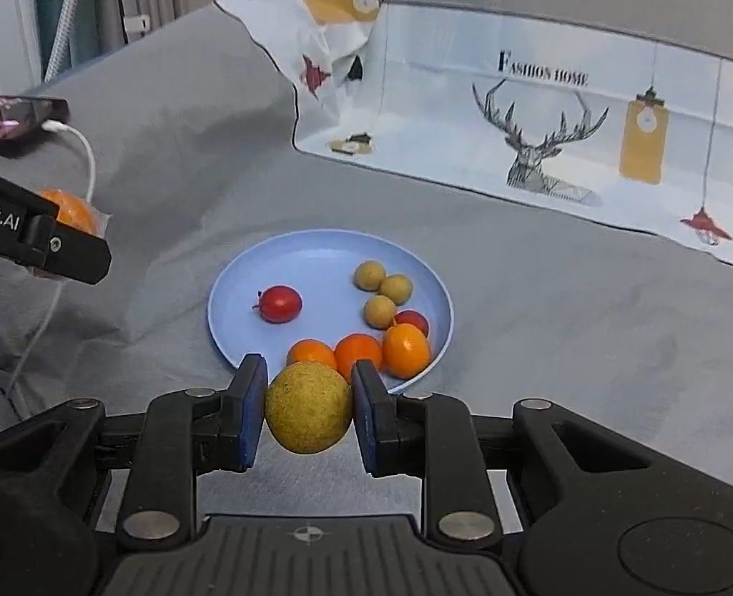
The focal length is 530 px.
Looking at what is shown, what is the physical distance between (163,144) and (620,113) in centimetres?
56.4

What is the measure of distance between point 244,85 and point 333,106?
0.209 metres

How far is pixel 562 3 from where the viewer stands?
1.935 ft

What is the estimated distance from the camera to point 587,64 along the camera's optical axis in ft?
2.015

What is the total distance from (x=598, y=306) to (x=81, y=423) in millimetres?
475

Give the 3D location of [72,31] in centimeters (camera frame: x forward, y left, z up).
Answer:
(76.0, 51.7, 46.8)

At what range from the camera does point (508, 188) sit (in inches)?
24.35

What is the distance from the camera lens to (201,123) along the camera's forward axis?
477 millimetres

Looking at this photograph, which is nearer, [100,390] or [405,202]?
[100,390]

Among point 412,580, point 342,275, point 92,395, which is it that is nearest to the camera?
point 412,580

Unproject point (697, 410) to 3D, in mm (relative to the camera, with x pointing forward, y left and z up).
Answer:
(376, -276, -98)

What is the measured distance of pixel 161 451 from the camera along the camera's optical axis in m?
0.076

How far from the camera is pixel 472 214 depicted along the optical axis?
22.63 inches

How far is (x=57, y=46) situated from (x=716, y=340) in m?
0.964

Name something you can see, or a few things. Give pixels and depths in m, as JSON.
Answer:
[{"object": "yellow-green fruit", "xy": [309, 408], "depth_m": 0.121}]

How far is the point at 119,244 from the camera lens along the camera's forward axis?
418mm

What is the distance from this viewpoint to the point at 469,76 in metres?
0.681

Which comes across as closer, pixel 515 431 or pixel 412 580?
pixel 412 580
